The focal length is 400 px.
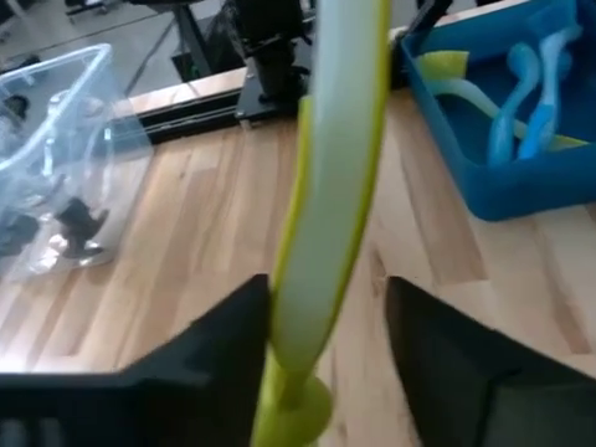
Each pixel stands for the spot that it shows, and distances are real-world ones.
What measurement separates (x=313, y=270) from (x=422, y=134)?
0.399 metres

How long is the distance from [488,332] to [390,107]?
0.461 meters

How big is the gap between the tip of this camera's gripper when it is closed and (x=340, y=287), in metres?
0.025

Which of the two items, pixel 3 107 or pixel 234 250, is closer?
pixel 234 250

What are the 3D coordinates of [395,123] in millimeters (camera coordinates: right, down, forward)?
(114, -117, 473)

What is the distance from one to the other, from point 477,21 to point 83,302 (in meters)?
0.530

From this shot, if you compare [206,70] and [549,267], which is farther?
[206,70]

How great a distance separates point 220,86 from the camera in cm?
66.6

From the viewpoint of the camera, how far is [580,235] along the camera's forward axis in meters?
0.308

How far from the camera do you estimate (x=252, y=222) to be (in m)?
0.420

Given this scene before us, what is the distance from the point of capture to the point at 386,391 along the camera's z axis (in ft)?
0.878

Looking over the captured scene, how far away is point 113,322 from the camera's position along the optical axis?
1.237ft

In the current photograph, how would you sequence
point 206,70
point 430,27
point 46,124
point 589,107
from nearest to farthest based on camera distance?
point 46,124
point 589,107
point 430,27
point 206,70

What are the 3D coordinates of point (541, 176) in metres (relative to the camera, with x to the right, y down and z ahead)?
(0.183, -0.035, 0.300)

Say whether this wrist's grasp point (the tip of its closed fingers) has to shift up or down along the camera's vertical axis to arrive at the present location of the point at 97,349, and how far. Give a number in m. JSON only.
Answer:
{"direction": "down", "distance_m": 0.094}

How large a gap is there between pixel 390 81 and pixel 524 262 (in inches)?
12.04

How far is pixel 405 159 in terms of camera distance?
424mm

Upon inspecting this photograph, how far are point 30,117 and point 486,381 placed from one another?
24.77 inches

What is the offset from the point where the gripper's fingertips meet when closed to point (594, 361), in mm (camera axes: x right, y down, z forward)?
(174, 66, 136)

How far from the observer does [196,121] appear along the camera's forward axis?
1.907ft

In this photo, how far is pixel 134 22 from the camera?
4369mm

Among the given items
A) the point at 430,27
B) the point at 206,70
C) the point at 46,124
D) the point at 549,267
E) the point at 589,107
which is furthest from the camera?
the point at 206,70

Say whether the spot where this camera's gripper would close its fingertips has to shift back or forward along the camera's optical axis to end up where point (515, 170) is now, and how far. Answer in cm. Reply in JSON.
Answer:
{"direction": "forward", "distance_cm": 18.5}

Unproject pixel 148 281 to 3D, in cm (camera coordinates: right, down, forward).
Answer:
(-15.0, 5.8, 40.3)

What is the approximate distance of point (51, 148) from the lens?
14.08 inches

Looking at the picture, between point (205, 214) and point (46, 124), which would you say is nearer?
point (46, 124)

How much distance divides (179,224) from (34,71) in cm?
28.5
